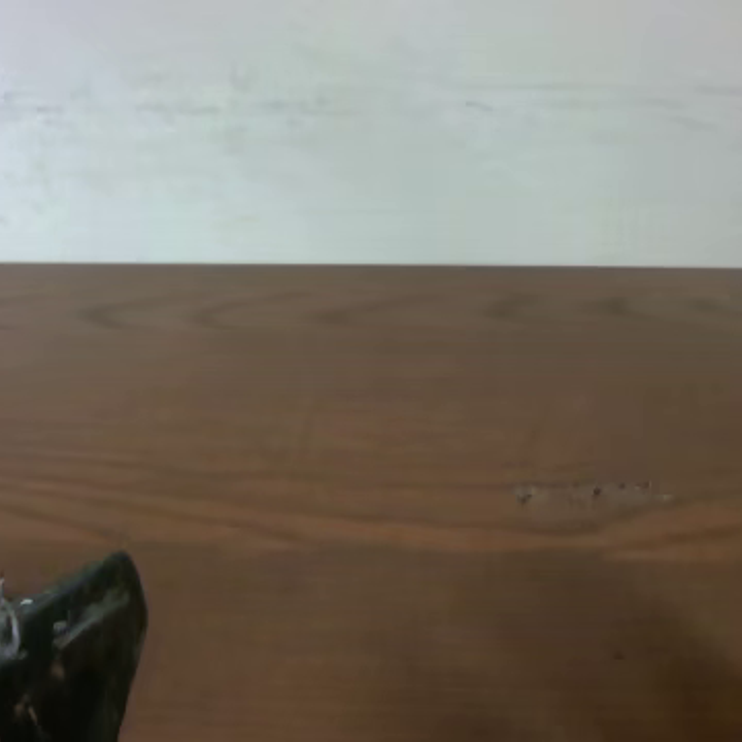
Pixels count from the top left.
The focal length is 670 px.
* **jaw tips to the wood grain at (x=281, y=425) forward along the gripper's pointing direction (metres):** 0.28
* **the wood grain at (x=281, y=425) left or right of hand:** left
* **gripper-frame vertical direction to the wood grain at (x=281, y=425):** down
